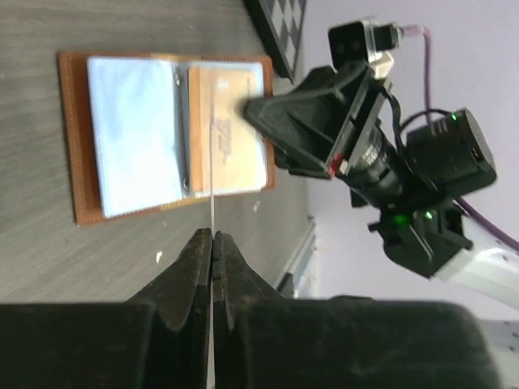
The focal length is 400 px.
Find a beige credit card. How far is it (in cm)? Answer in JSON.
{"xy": [220, 87], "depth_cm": 28.1}
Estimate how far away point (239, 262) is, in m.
0.105
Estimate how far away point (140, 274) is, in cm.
31.2
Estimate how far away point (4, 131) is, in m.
0.201
